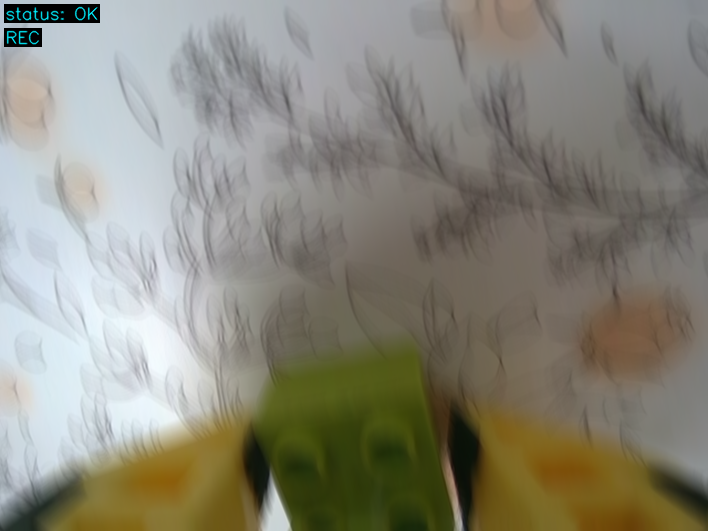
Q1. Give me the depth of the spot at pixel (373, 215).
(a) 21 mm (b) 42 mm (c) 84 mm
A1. c

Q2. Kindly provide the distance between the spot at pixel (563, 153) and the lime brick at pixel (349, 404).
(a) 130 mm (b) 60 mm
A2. b

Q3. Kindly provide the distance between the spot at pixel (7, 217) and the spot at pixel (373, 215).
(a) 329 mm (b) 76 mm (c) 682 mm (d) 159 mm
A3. b

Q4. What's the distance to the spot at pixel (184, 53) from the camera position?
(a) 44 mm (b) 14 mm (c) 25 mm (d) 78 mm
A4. d

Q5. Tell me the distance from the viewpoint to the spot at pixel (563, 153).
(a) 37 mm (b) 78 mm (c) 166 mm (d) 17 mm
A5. b

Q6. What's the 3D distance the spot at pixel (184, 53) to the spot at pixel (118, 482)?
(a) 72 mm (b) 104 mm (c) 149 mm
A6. a

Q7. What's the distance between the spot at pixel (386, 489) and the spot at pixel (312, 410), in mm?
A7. 20 mm

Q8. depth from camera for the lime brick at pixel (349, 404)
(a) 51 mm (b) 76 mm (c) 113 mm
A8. b

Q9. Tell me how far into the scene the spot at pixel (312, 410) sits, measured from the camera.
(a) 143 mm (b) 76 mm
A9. b

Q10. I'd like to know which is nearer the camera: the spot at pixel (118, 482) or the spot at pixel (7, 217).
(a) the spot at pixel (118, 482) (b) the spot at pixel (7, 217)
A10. a

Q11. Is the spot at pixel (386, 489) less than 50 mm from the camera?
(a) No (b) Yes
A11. a

